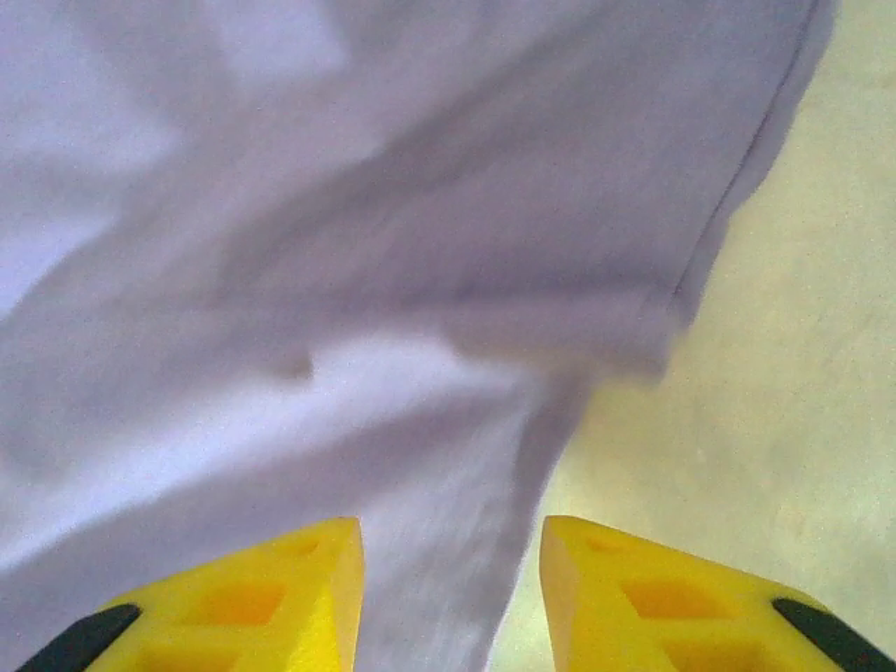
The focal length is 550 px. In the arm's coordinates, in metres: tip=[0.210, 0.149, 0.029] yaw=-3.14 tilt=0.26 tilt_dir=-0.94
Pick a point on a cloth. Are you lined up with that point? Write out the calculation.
Cloth: at (249, 189)
Going straight down, the gripper lands at: (468, 469)
Offset right in the picture ~ -0.044 m
Offset up in the picture ~ 0.059 m
Picture right, in the arm's axes = (cos(yaw), sin(yaw)) = (cos(-3.14), sin(-3.14)) = (-1.000, -0.002)
Picture up, in the arm's axes = (-sin(yaw), cos(yaw)) = (0.002, -1.000)
Move = offset right * picture right + offset up * picture up = -0.044 * (-1.000, -0.002) + 0.059 * (0.002, -1.000) = (0.044, -0.059) m
Target = tip + move = (0.210, 0.149) + (0.044, -0.059) = (0.254, 0.090) m
Length of the move = sqrt(0.044**2 + (-0.059)**2) = 0.074 m
Lined up (within 0.02 m)? 0.074 >= 0.02, so no
